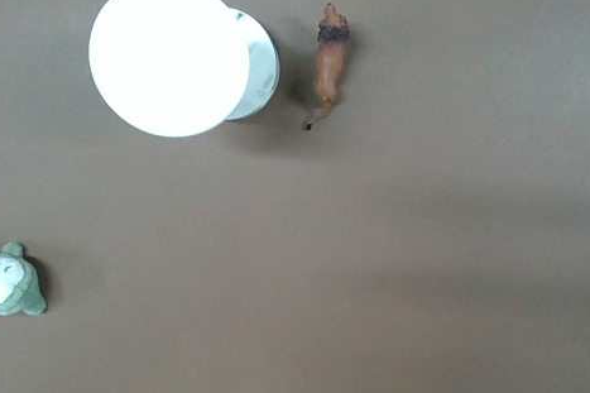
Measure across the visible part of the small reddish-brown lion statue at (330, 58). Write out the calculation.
True span ≈ 12.0 cm
Edge pixels: (323, 117), (337, 12)
Span in pixels = √((337 − 323)² + (117 − 12)²) = 106 px
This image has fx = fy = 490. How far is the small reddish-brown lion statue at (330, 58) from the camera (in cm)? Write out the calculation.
Distance = focal length × true span / span in pixels = 490 × 12.0 / 106 = 55.5 cm
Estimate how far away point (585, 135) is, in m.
0.59
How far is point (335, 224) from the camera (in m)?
0.62
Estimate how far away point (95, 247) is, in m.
0.64
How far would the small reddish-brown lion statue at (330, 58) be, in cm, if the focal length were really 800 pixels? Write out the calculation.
Distance = focal length × true span / span in pixels = 800 × 12.0 / 106 = 90.6 cm
